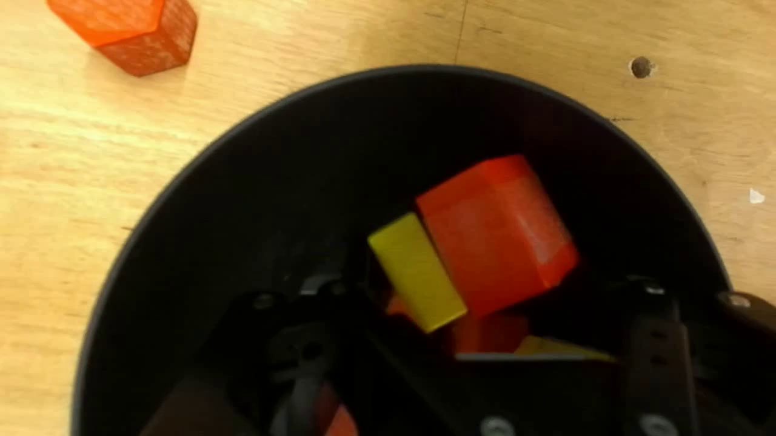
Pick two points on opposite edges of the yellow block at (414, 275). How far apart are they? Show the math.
Real span: about 1.8 cm
Edge pixels: (393, 287), (441, 261)
Span in the image = sqrt((441 - 393)^2 + (287 - 261)^2) = 55 px
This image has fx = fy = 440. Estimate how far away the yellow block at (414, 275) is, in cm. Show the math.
Distance = focal length * real span / span in the image = 440 * 1.8 / 55 = 14.4 cm
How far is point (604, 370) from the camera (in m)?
0.09
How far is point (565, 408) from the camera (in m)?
0.08
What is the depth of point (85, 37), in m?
0.14
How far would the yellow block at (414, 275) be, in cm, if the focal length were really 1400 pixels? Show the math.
Distance = focal length * real span / span in the image = 1400 * 1.8 / 55 = 45.8 cm
